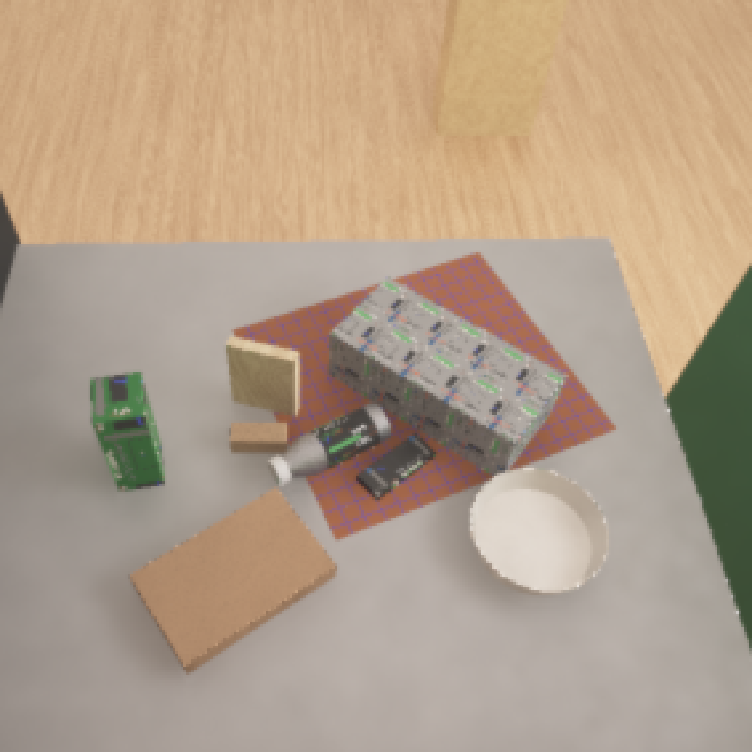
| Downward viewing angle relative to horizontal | 52 degrees |
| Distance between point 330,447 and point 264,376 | 111 mm |
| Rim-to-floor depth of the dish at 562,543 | 30 mm |
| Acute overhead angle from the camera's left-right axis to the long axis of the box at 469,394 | 35 degrees |
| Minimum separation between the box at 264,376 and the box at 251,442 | 26 mm |
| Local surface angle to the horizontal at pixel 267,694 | 0 degrees |
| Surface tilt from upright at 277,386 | 0 degrees |
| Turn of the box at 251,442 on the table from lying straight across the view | 2 degrees |
